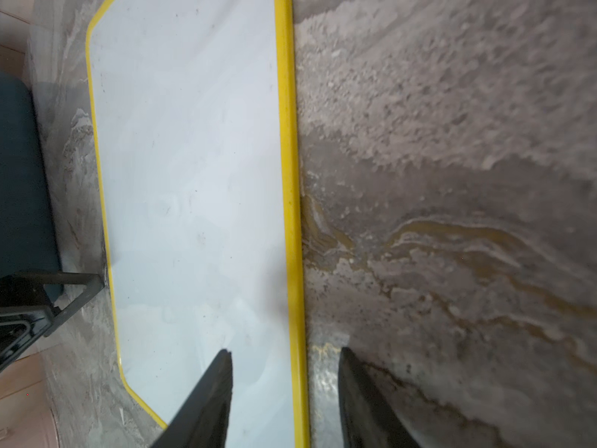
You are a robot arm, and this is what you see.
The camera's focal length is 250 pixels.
the spot at pixel (97, 42) depth (from camera) (inches): 8
the spot at pixel (435, 349) to the spot at pixel (303, 42) dist (inches): 4
the spot at pixel (507, 424) camera range (inches): 3
the spot at pixel (303, 42) or the spot at pixel (479, 85) farther away: spot at pixel (303, 42)
nearer of the spot at pixel (481, 309) and the spot at pixel (23, 104): spot at pixel (481, 309)
depth of the spot at pixel (435, 349) (inches): 3
estimated 3D distance, the spot at pixel (479, 85) to the spot at pixel (481, 309) (inches): 2
